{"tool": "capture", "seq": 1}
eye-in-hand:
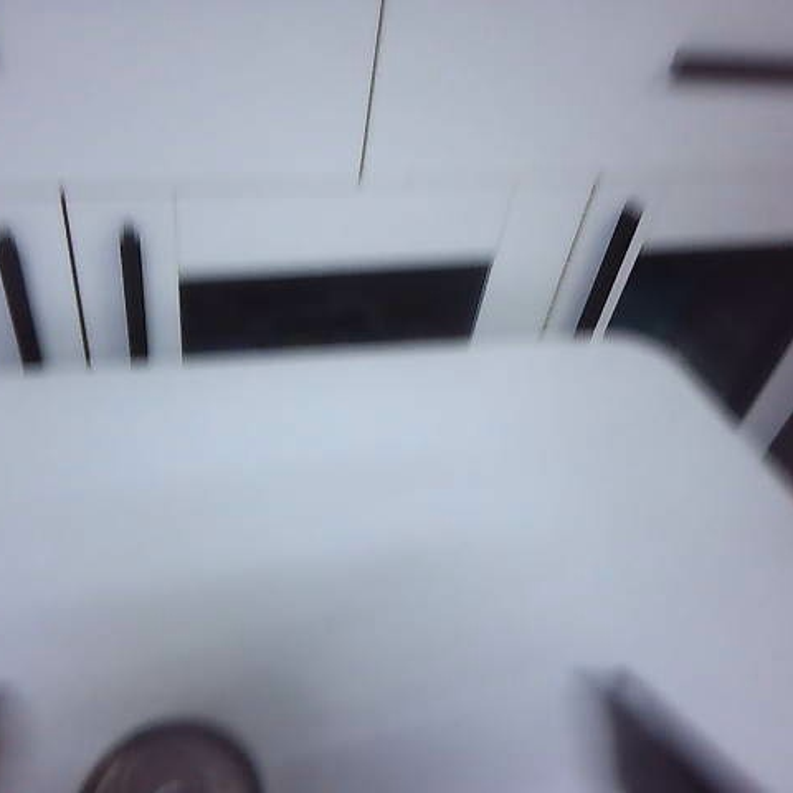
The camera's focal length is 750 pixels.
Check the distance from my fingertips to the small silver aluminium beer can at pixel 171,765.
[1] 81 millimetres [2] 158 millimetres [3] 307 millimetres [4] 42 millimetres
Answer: [2] 158 millimetres
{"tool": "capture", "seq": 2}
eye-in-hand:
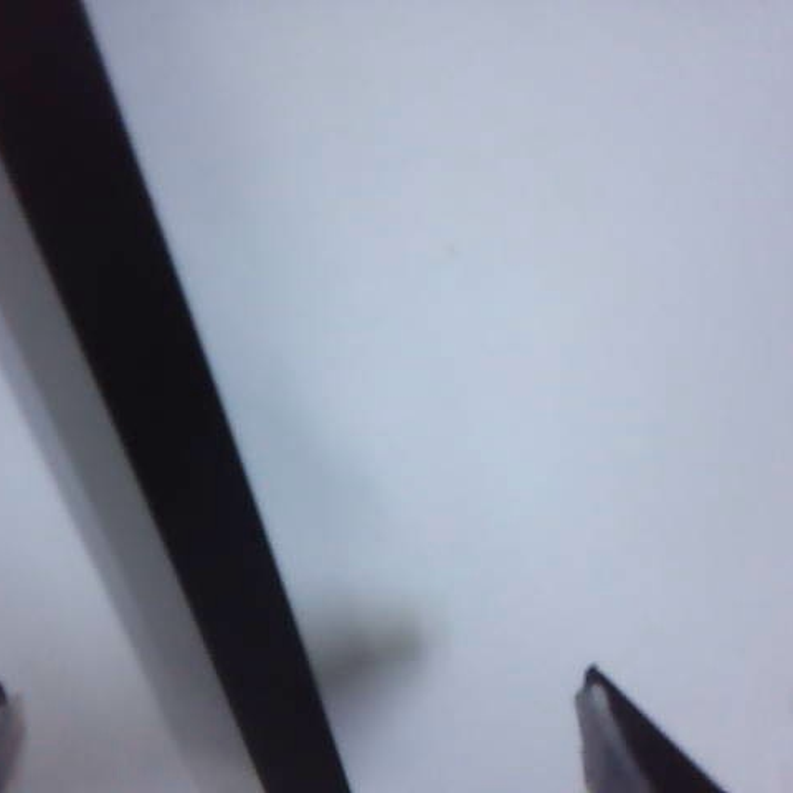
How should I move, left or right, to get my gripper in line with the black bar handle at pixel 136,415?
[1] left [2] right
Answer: [1] left
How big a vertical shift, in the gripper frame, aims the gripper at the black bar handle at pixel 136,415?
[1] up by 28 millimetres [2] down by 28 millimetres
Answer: [1] up by 28 millimetres
